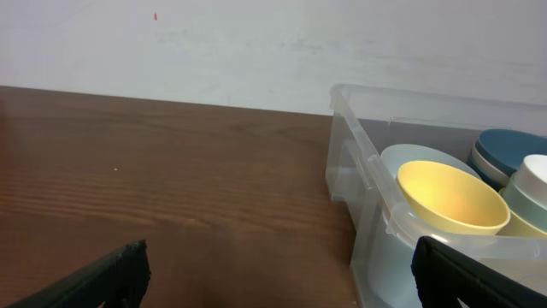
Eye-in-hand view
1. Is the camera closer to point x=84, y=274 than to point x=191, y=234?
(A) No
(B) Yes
B
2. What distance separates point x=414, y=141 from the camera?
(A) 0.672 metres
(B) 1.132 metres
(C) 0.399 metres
C
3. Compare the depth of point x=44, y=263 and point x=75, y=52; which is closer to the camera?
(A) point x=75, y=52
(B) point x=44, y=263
B
